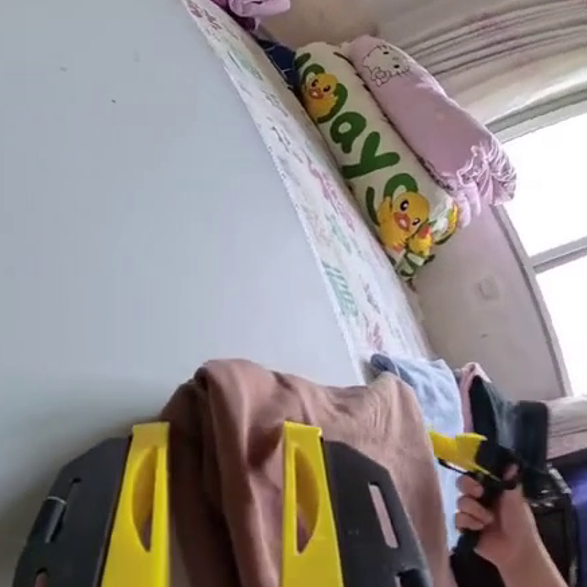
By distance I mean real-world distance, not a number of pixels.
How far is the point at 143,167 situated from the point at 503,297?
1.62 metres

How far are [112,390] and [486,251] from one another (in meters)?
1.74

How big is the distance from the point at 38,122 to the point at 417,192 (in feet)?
3.77

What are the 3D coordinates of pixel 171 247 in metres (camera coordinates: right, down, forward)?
(-0.076, -0.031, 0.236)

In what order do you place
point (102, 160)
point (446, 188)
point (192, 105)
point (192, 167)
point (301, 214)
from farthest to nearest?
point (446, 188) → point (301, 214) → point (192, 105) → point (192, 167) → point (102, 160)

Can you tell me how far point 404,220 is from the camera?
4.020ft

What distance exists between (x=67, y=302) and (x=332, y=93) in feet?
4.65

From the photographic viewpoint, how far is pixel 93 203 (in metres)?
0.19

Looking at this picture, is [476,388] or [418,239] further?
[418,239]

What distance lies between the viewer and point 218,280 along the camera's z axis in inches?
10.47

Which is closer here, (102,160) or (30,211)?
(30,211)

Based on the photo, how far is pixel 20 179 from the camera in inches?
6.13

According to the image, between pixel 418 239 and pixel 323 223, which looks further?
pixel 418 239

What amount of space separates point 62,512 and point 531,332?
5.733 ft

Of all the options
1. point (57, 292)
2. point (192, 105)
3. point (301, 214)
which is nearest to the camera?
point (57, 292)

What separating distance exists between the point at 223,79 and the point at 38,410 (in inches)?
25.29

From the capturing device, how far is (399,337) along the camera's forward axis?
836 mm

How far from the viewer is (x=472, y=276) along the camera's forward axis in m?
1.60

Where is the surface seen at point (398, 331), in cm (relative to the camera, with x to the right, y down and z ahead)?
(23.7, 7.6, 85.1)

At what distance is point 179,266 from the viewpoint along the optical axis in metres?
0.23

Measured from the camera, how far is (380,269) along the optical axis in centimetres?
104.1

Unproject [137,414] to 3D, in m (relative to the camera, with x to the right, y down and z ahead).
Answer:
(-0.068, 0.050, 0.148)

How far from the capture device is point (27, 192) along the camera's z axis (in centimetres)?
15.6
